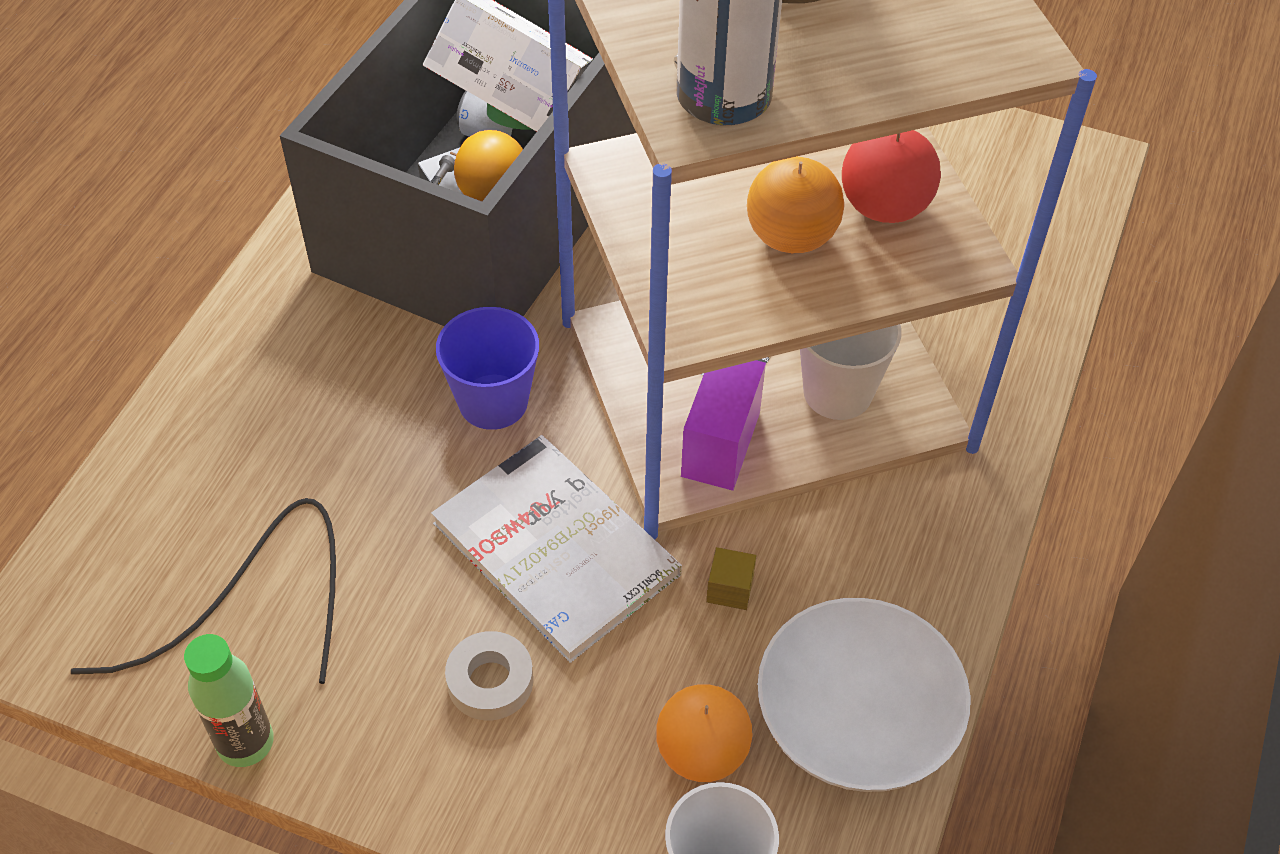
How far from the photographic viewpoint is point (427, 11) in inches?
57.08

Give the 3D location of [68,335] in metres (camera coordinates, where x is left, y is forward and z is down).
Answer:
(0.876, 2.422, -0.140)

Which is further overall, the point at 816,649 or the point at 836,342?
the point at 836,342

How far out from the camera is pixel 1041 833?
1.97m

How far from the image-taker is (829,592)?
1.26m

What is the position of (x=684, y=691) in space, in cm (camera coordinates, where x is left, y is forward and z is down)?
(-3.2, 114.9, 19.2)

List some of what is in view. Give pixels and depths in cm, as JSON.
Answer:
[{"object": "bowl", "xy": [863, 694], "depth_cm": 120.5}]

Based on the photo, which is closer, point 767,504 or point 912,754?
point 912,754

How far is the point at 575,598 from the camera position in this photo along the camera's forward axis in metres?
1.24

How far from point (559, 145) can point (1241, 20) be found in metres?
2.09

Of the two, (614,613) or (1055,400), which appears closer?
(614,613)

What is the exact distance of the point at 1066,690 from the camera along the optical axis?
208.4cm

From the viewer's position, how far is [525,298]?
1.42 m

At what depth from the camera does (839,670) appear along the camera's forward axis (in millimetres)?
1216

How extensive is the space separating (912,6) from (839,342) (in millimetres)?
368

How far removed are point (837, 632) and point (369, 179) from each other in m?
0.53

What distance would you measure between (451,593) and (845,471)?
0.34 metres

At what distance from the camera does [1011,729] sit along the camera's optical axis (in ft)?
6.73
